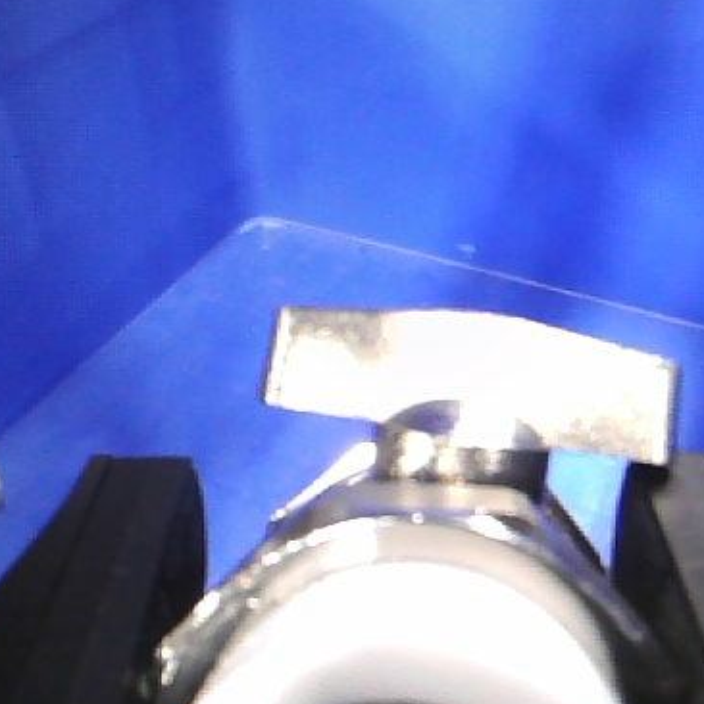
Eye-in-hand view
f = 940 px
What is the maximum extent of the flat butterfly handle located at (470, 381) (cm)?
4.7 centimeters
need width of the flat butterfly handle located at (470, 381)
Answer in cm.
1.5 centimeters
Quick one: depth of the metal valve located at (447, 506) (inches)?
3.8 inches
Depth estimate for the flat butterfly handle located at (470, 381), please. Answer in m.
0.109 meters
